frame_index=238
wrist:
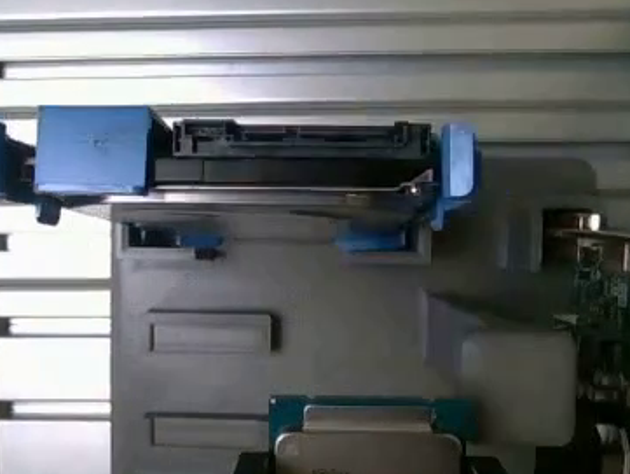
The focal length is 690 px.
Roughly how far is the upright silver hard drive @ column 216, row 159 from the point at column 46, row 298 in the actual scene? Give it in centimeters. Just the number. 19.5
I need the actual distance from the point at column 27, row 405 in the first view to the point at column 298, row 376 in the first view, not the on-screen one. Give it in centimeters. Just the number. 13.2
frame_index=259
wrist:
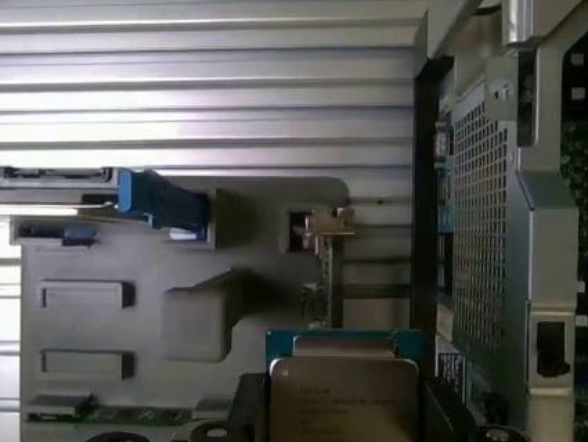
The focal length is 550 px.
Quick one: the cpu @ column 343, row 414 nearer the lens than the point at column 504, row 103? yes
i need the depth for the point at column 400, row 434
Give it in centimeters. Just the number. 13.5
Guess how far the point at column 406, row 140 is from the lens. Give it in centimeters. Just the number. 36.2
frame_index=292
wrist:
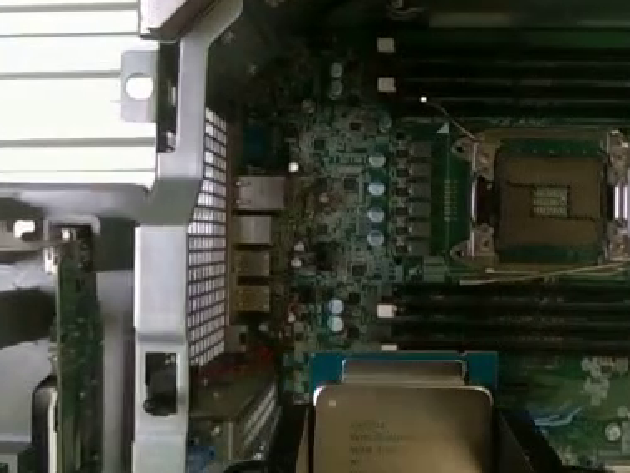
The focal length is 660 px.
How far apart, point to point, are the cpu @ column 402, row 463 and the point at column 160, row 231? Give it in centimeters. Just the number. 10.9
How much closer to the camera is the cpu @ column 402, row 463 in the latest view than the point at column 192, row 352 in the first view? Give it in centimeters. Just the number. 17.0
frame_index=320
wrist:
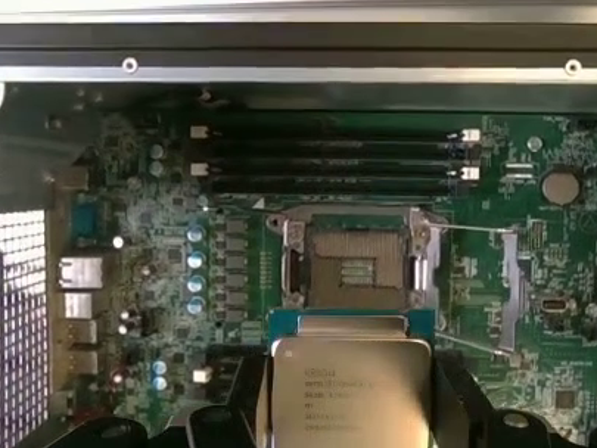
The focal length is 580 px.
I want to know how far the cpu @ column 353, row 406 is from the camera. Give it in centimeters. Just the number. 14.1
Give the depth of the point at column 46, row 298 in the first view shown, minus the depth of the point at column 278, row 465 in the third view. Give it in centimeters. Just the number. 20.9
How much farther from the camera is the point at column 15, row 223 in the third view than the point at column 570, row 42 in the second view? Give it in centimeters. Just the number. 17.1
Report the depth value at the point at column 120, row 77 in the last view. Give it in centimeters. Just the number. 18.5
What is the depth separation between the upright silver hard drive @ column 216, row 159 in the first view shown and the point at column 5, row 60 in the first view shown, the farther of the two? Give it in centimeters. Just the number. 16.2
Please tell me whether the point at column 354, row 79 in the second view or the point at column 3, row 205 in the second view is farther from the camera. point at column 354, row 79 in the second view
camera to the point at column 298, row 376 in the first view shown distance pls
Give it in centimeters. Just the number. 30.7
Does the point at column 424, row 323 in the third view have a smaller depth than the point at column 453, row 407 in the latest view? no
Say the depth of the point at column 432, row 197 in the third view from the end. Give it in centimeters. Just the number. 34.1
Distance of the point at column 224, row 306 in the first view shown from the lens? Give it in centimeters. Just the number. 30.8
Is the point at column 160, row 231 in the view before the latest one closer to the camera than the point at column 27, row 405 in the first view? yes
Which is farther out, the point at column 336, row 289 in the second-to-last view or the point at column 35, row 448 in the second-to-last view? point at column 336, row 289 in the second-to-last view
